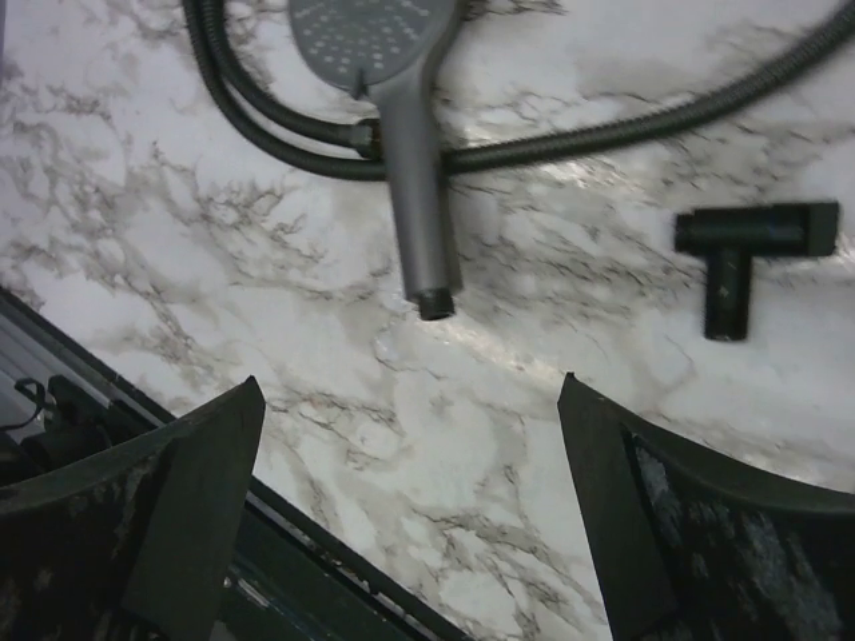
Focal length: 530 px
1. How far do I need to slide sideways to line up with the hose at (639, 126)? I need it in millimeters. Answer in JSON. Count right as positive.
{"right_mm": 109}
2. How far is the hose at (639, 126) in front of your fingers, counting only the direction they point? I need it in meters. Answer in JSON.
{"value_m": 0.156}
